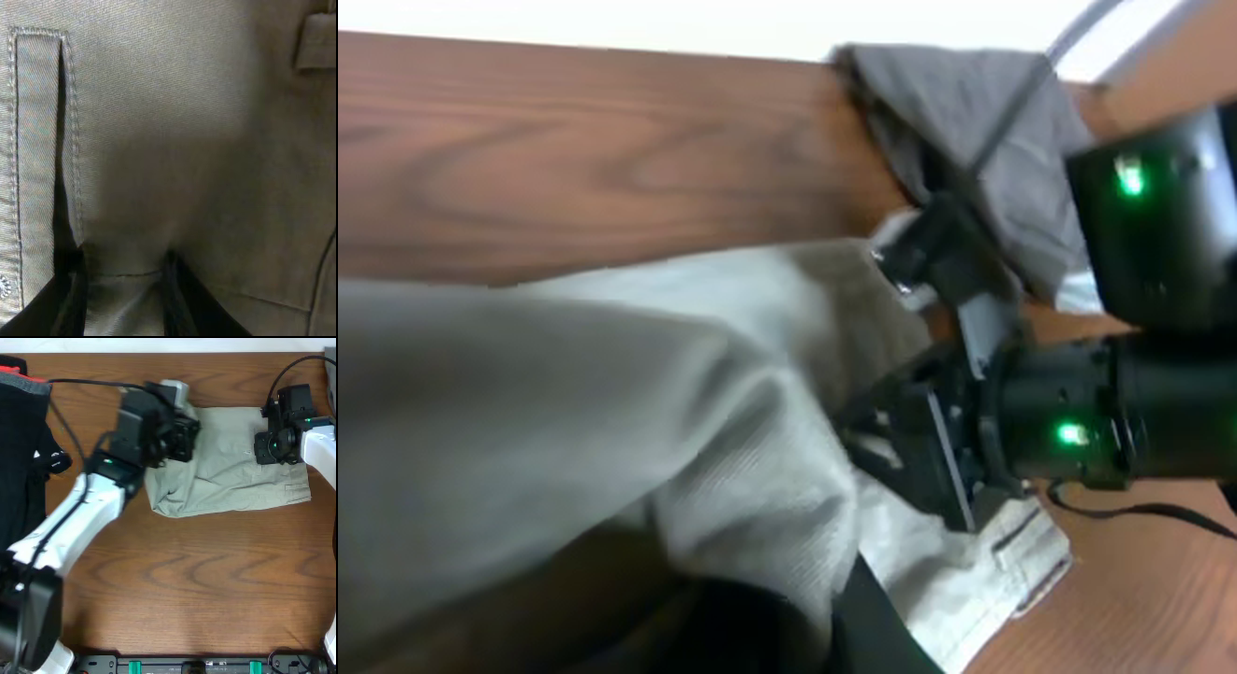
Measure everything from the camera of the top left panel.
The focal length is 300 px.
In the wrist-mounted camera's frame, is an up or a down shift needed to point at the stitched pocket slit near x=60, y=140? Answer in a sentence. In the wrist camera frame, the gripper points at the stitched pocket slit near x=60, y=140 by going up.
